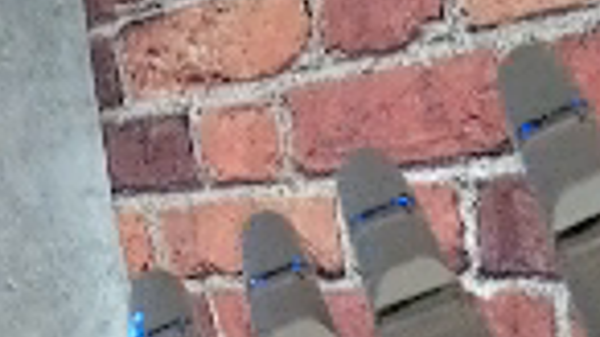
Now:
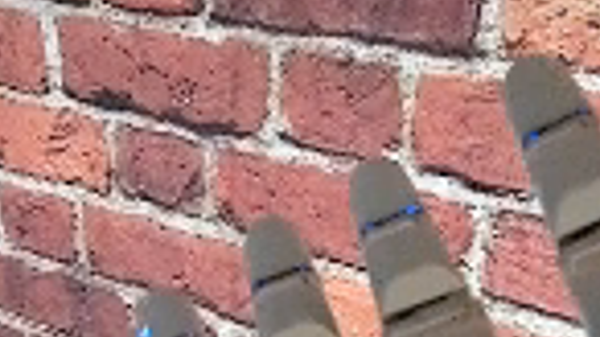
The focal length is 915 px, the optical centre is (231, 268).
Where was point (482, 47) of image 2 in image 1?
out of view
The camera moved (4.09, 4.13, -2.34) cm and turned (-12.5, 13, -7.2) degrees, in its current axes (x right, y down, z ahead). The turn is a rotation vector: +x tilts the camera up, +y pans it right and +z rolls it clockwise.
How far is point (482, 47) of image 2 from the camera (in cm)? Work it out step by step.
Same point in image 1: out of view, so can't triangulate
Estimated depth ~ 50.2 cm
